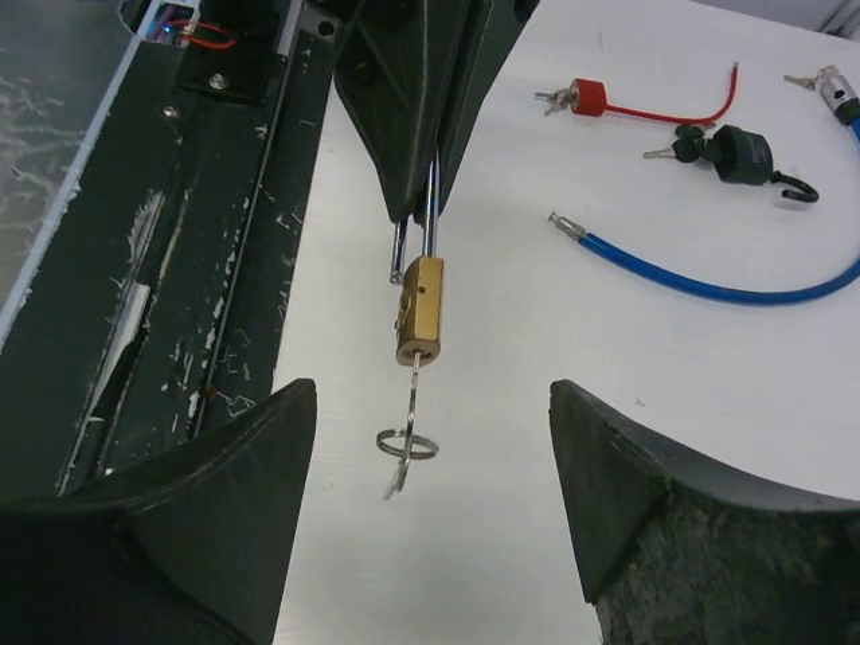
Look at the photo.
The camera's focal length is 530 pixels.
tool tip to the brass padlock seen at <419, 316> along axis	0.015 m.
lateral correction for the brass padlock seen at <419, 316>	0.004 m to the left.
